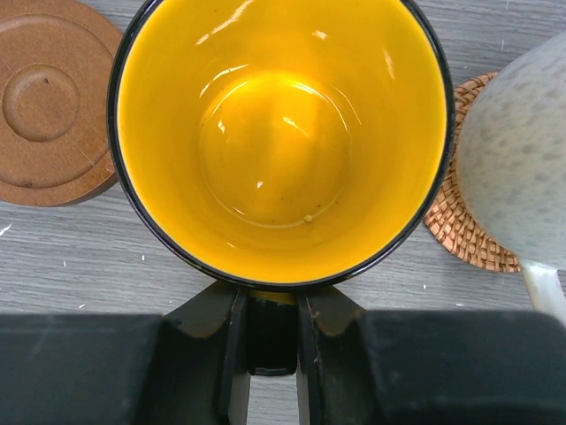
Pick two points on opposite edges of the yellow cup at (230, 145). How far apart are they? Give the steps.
Physical size ≈ 8.5 cm
Endpoints: (110, 145), (449, 145)
Size in the image = 449 - 110 = 339 px
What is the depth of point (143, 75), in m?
0.09
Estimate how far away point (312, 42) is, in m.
0.11
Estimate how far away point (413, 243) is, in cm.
18.7
